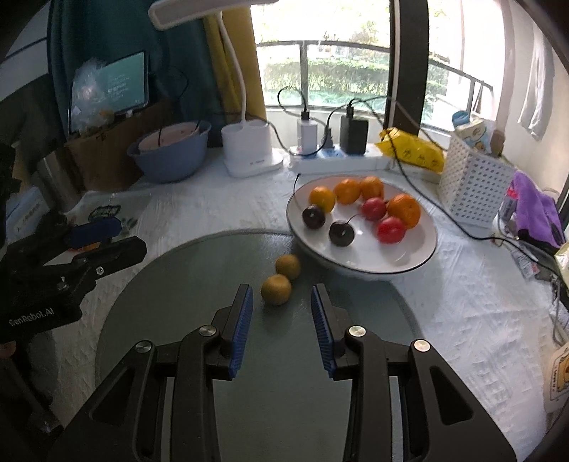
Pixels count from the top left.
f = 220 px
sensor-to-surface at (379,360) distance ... 2.4 inches.
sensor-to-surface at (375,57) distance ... 37.4 inches.
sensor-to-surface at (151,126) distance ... 15.1 inches.
